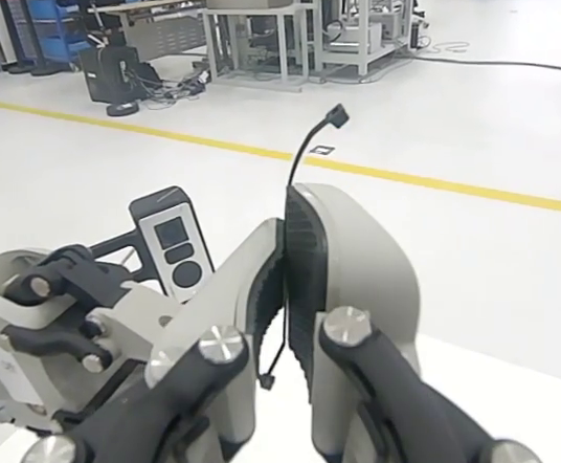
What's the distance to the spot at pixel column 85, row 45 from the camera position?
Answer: Roughly 459 centimetres
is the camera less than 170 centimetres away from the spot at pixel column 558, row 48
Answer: Nope
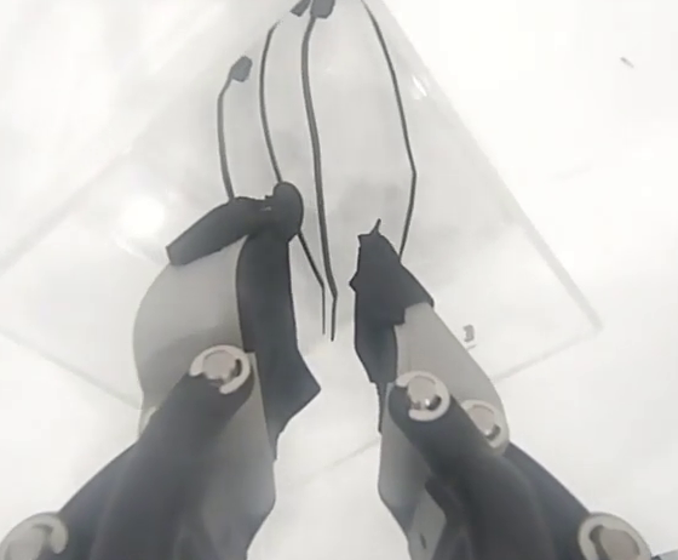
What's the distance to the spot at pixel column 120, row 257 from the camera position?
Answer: Roughly 15 centimetres
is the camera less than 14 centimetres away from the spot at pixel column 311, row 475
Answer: Nope
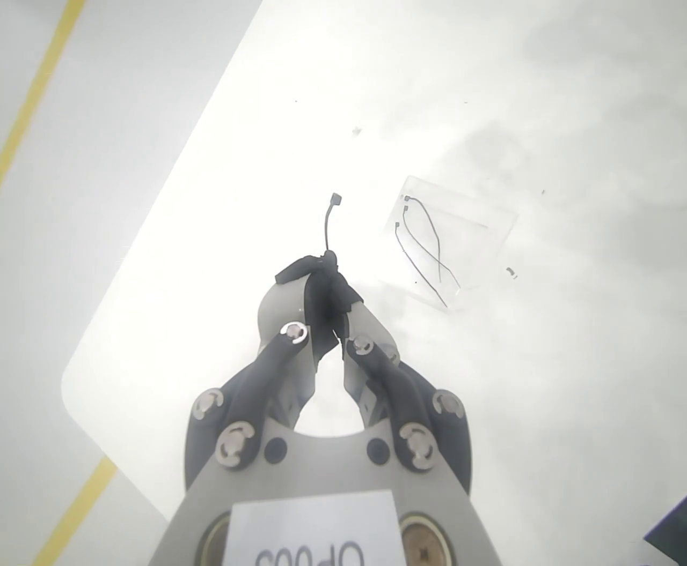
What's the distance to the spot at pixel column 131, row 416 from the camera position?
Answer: Roughly 33 centimetres
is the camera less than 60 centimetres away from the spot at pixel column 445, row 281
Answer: Yep
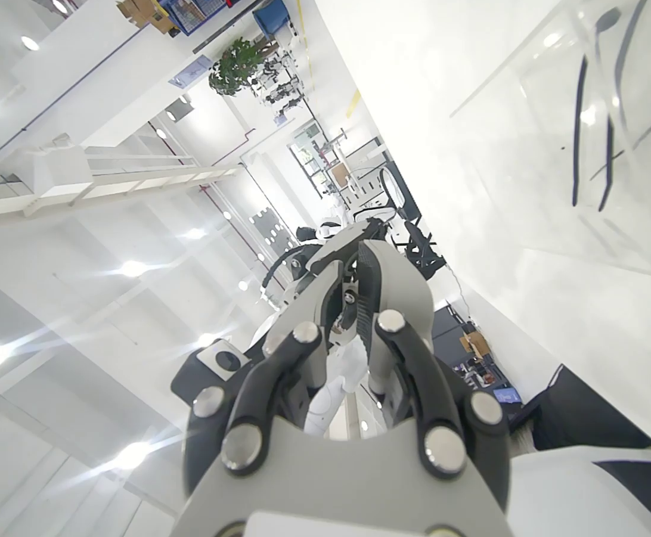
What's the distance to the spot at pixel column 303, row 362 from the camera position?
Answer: Roughly 8 centimetres
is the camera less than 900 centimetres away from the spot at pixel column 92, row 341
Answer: Yep
